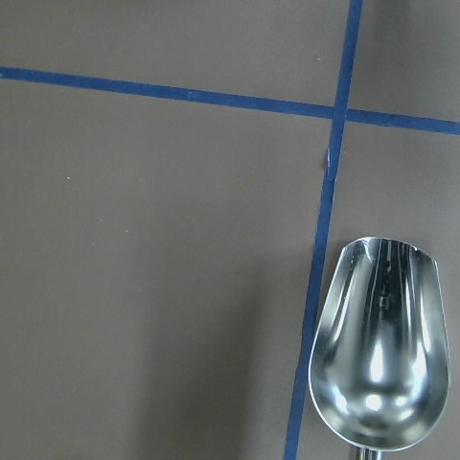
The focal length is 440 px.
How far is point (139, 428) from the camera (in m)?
0.358
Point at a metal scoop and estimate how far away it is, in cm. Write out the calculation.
Location: (381, 356)
Edges: (315, 337), (448, 361)
Size in pixels = sqrt((448 - 315)^2 + (361 - 337)^2) = 135 px
Physical size ≈ 9.8 cm
Distance from the camera = focal length * physical size / size in pixels = 440 * 9.8 / 135 = 31.9 cm
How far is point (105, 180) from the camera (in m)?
0.367
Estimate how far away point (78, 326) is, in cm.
36.5
